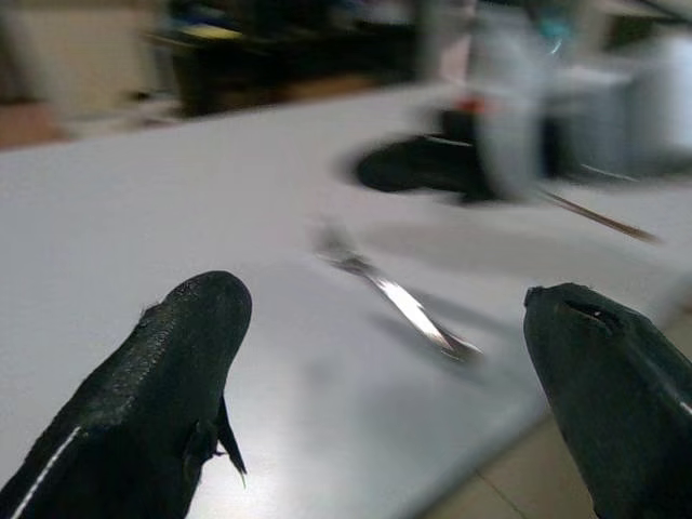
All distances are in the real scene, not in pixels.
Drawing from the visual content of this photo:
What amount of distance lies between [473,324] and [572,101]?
165mm

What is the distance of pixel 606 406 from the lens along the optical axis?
7.3 cm

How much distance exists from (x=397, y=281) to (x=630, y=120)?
20.3 cm

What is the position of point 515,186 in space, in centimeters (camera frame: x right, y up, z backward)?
(7.7, 3.4, -20.1)

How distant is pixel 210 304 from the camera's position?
8.3 centimetres

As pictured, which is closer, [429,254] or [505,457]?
[505,457]

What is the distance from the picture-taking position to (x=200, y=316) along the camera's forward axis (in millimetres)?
78

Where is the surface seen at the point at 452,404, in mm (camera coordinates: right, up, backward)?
(61, -84, -255)

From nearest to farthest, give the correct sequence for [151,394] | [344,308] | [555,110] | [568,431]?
[151,394] < [568,431] < [555,110] < [344,308]

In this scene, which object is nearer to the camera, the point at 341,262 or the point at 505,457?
the point at 505,457

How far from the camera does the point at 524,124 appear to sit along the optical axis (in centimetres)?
19.4

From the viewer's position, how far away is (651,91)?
170mm

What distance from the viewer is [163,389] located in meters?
0.06

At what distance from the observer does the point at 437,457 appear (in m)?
0.23

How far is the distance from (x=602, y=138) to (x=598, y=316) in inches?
5.46

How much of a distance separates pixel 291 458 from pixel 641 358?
197 millimetres

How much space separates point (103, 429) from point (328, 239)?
34.6 centimetres

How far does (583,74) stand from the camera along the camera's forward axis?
18.8 centimetres

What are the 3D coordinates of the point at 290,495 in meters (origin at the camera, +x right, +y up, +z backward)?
(-0.028, -0.114, -0.211)

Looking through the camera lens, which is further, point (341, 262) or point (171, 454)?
point (341, 262)

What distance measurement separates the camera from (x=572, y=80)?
0.19 meters

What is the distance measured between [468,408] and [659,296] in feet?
0.67

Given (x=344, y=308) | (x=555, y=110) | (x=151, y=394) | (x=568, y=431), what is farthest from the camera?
(x=344, y=308)
